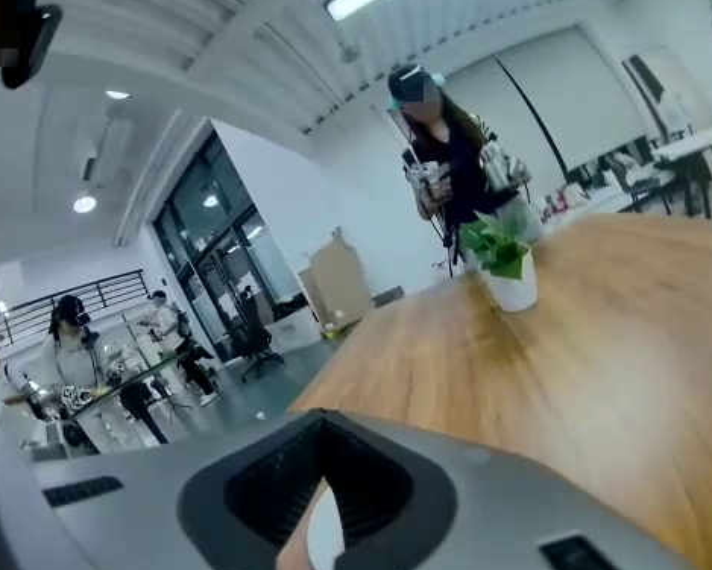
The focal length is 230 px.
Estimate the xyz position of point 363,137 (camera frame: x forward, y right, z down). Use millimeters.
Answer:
(2831, 146, -1971)

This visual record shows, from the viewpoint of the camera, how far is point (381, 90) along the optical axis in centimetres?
256.6

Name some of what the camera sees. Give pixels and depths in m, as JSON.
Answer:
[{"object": "plant", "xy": [503, 263], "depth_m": 0.387}]

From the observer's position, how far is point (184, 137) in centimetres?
291.0

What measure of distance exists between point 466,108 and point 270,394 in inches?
164.91

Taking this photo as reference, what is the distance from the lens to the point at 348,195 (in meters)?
3.089

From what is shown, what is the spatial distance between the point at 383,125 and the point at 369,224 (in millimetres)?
1333

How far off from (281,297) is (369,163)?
2.516 meters

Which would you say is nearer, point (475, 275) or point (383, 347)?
point (383, 347)

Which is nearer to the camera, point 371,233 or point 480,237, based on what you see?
point 480,237

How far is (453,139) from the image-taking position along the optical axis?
797 millimetres

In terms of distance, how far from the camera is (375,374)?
482 millimetres

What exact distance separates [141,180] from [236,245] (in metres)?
2.299

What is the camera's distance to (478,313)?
0.514m

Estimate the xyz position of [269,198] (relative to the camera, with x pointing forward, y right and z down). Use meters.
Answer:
(3.350, -1.331, -1.386)

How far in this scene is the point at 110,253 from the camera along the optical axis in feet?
11.468

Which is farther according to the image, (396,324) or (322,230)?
(322,230)

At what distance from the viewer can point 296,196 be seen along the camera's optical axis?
325.9 cm
